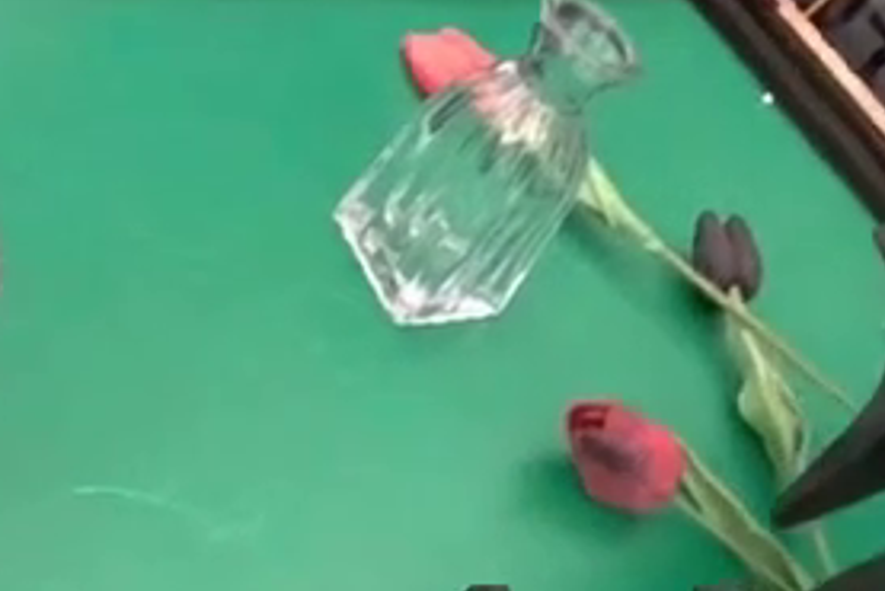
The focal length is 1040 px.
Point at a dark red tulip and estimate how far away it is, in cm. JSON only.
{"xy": [631, 458], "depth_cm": 34.1}
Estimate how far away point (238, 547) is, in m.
0.27
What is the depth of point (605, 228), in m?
0.47
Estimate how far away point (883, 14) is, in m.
3.26
